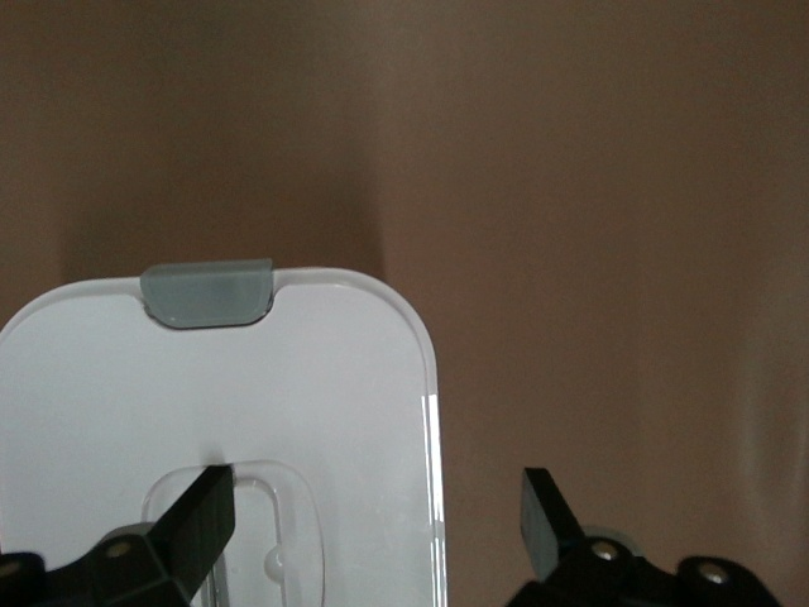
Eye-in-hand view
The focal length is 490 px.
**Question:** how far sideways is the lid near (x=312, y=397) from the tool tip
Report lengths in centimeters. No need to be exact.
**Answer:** Probably 4 centimeters left.

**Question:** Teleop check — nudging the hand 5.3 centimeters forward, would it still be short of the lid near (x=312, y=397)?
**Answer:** Yes

